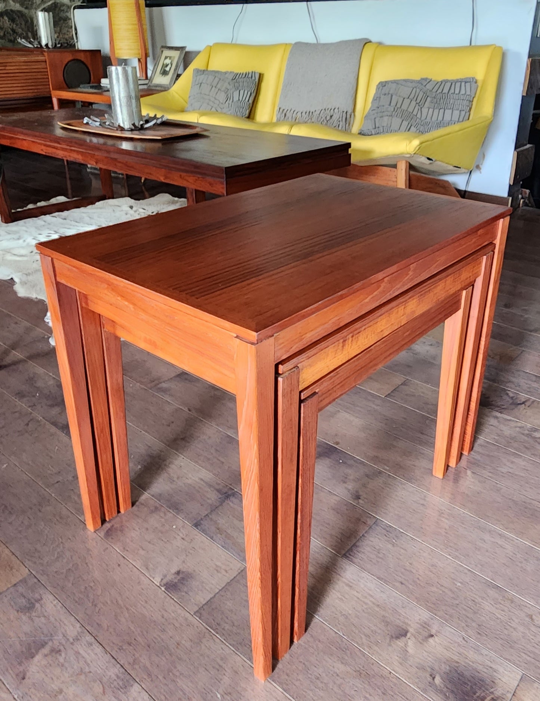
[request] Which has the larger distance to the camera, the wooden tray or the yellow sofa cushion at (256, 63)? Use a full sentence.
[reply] Of the pair the wooden tray and the yellow sofa cushion at (256, 63), the one farther out is the yellow sofa cushion.
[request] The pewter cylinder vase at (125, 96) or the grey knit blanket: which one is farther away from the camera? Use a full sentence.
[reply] Of the pair the pewter cylinder vase at (125, 96) and the grey knit blanket, the one farther out is the grey knit blanket.
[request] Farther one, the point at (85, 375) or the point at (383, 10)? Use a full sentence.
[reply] Seen from the camera, of the point at (85, 375) and the point at (383, 10) the further one is the point at (383, 10).
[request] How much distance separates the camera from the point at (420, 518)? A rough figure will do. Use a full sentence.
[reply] The z-distance from the camera to the point at (420, 518) is 7ft.
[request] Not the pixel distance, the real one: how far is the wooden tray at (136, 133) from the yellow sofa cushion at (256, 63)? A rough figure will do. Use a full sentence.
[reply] The real-world distance between the wooden tray at (136, 133) and the yellow sofa cushion at (256, 63) is approximately 4ft.
